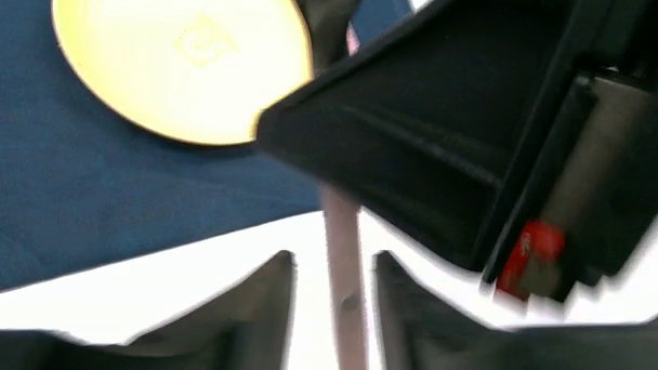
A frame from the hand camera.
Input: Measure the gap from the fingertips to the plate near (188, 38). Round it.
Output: 27 centimetres
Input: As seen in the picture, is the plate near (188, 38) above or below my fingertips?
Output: above
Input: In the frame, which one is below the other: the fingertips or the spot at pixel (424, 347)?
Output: the spot at pixel (424, 347)
